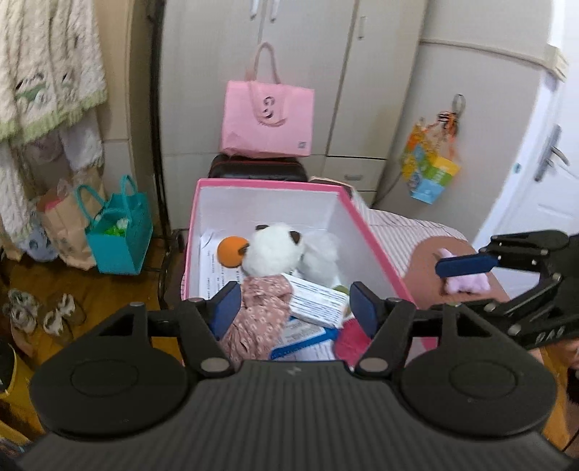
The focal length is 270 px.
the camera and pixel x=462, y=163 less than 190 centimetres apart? Yes.
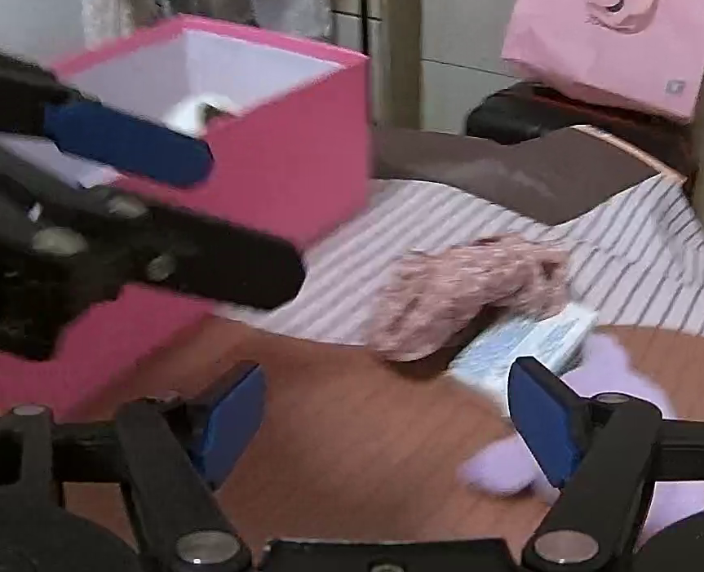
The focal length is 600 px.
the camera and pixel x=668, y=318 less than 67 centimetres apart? Yes.
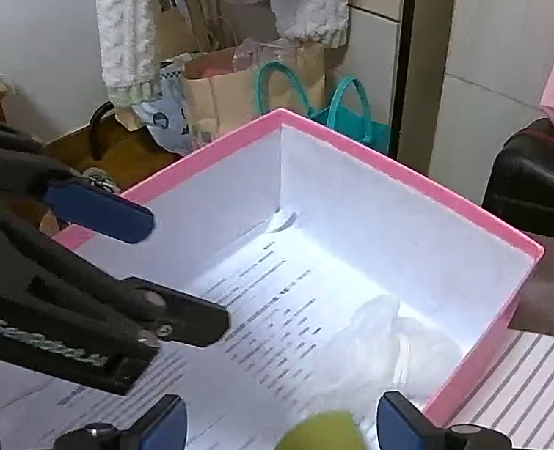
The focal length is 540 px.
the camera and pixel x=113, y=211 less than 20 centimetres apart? No.
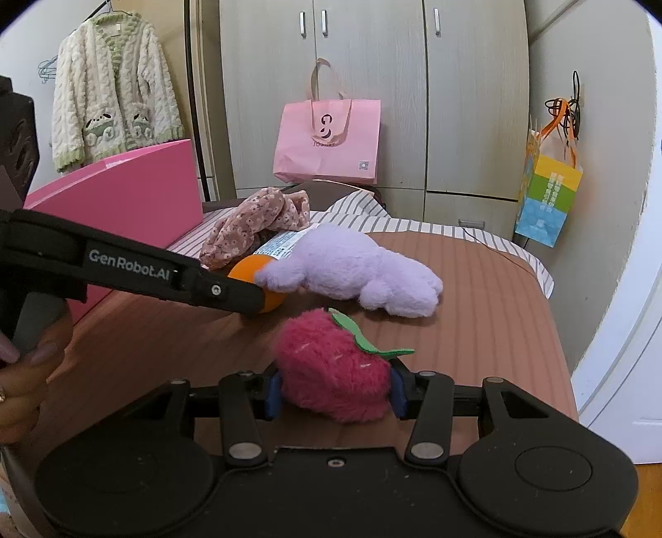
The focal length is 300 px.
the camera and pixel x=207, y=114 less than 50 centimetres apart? No.
